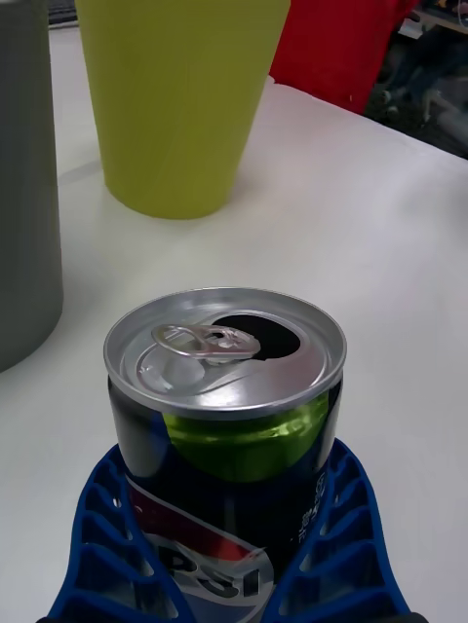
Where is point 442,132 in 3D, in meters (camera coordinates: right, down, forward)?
(1.603, -1.385, 2.904)

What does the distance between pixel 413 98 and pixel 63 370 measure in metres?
3.488

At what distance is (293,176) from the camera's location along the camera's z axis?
556 millimetres

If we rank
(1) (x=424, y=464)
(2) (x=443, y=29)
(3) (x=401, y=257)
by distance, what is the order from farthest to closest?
(2) (x=443, y=29) → (3) (x=401, y=257) → (1) (x=424, y=464)

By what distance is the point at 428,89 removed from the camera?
9.400ft

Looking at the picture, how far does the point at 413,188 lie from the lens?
0.604m

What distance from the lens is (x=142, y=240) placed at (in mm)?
406

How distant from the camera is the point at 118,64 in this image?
0.315m

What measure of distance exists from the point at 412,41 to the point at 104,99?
3.285 m

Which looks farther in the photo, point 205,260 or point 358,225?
point 358,225

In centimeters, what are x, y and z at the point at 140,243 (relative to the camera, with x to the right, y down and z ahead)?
(-9.6, -7.3, 40.1)

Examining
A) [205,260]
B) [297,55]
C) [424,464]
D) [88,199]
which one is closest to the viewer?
[424,464]

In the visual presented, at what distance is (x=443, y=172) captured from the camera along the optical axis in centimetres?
66.3

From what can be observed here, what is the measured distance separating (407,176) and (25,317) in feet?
1.988

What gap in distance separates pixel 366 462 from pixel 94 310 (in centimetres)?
25.6

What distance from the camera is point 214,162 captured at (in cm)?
39.5

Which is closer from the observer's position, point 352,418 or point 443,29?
point 352,418

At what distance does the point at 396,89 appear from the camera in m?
2.923

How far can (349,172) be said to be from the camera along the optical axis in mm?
598

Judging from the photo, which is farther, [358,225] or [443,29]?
[443,29]

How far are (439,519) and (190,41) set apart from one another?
0.401 meters

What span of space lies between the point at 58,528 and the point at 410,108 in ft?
11.709

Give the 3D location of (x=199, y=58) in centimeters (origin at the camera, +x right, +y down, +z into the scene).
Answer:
(-2.7, -20.4, 30.4)
